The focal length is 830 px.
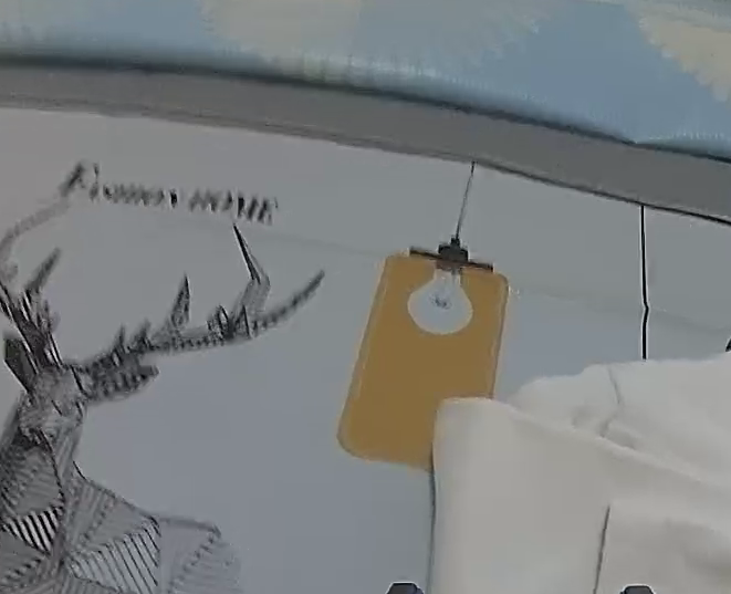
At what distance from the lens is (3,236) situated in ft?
1.34

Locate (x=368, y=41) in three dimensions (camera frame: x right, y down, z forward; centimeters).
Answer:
(-0.2, -16.2, 50.9)

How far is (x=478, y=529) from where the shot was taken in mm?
305

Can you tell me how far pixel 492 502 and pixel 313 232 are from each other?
170 millimetres

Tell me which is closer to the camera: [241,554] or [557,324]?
[241,554]

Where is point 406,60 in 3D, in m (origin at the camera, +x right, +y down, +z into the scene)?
(0.021, -0.148, 0.501)

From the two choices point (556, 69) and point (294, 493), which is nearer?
point (294, 493)

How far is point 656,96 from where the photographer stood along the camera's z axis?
49.4 cm

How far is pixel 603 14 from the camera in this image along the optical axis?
0.53 metres

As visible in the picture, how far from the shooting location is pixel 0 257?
0.40 metres

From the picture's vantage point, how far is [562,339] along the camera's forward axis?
376 millimetres

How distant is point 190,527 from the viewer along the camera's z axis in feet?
1.00

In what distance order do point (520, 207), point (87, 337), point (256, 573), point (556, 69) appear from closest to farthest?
point (256, 573) < point (87, 337) < point (520, 207) < point (556, 69)

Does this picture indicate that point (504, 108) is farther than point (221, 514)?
Yes

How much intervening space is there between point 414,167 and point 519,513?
215 millimetres

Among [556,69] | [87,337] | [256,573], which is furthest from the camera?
[556,69]

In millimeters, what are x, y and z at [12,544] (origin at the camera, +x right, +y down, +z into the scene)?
(-144, 92, 297)

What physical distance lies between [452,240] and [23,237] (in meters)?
0.23

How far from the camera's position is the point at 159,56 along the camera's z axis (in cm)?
50.7

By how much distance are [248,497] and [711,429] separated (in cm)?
19.8

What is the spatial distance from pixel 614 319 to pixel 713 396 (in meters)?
0.07

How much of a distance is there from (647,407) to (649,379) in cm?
1.4

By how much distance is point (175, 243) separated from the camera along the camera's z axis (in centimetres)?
40.8
